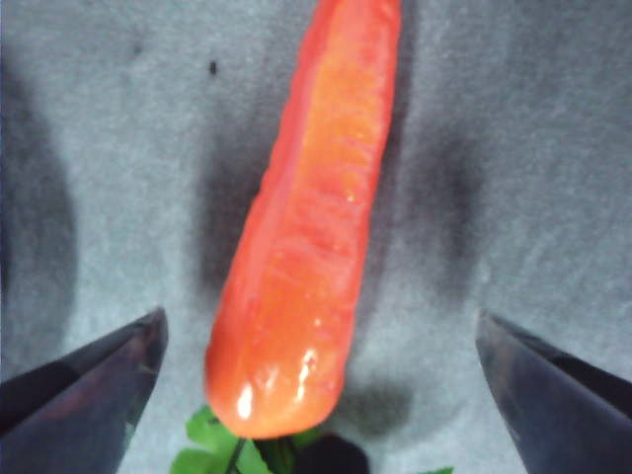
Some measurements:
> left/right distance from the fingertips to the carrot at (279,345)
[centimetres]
Roughly 1 cm to the left for the carrot at (279,345).
